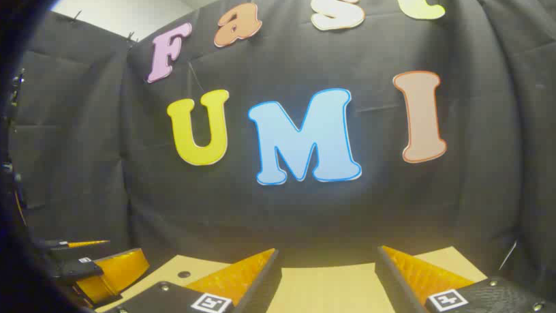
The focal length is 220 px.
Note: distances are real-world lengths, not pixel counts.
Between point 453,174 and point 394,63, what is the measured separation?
1.286 ft

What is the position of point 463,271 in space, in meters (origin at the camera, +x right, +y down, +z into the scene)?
(0.470, 0.347, 0.362)

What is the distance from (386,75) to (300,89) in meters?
0.24

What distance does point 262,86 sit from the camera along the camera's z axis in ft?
2.04

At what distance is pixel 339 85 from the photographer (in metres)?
0.55

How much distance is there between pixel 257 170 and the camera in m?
0.66

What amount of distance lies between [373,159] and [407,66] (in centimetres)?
30.9

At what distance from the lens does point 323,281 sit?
52.8cm

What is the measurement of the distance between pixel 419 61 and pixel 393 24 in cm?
15.1

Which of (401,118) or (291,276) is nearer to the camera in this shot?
(401,118)

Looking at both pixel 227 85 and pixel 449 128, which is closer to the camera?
pixel 449 128

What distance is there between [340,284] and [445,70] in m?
0.74

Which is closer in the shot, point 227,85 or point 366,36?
point 366,36

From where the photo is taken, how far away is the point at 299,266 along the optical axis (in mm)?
659

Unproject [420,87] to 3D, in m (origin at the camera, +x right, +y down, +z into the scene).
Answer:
(0.364, -0.215, 0.479)

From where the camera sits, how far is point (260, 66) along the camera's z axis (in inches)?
24.38

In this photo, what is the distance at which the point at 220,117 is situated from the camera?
67.5cm

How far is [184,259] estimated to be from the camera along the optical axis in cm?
77.6

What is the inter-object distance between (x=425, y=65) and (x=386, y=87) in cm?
14.3

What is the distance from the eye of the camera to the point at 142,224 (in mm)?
852

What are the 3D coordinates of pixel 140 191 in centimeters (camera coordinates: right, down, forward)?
(-62.1, 16.3, 84.8)
